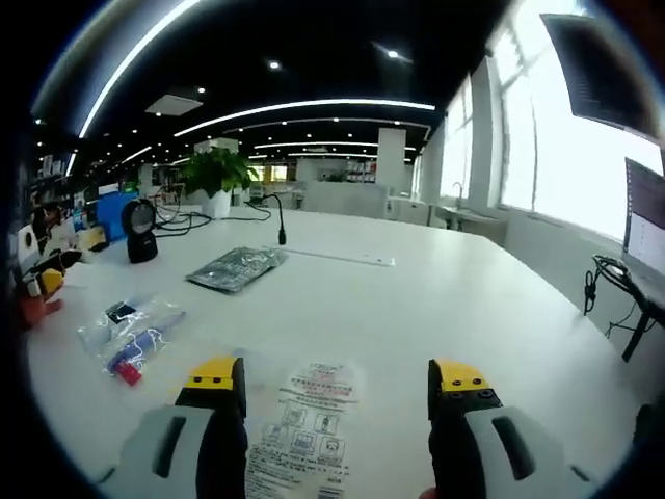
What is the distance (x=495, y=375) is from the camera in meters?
0.158

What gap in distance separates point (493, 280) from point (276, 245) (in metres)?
0.491

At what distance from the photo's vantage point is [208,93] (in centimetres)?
260.7

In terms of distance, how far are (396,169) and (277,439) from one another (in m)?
5.499

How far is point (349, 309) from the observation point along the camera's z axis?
272 millimetres

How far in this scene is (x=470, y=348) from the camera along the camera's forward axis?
20.2cm

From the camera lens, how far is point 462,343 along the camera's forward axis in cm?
21.1

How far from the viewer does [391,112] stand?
3.973m

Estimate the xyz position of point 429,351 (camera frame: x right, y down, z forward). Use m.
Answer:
(0.087, 0.098, 0.200)

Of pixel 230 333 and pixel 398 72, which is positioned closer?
pixel 230 333

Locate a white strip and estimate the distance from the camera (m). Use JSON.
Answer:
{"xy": [343, 257], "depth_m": 0.459}

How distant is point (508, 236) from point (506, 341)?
153.4 cm

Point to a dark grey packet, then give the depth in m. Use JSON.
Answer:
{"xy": [238, 267], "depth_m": 0.342}

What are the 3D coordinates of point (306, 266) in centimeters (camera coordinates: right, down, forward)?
(-7.1, 1.8, 39.6)

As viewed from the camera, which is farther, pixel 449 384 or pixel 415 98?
pixel 415 98

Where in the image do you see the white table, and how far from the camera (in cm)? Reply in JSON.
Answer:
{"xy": [415, 301], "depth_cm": 30.1}

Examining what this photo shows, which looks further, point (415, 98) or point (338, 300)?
point (415, 98)

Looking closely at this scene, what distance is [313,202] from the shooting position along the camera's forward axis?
1176 millimetres

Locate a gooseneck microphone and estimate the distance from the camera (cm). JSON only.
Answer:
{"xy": [282, 238], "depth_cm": 49.4}

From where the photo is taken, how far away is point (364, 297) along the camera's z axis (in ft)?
0.997

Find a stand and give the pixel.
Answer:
(138,231)

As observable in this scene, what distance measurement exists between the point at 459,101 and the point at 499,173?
1.926 metres
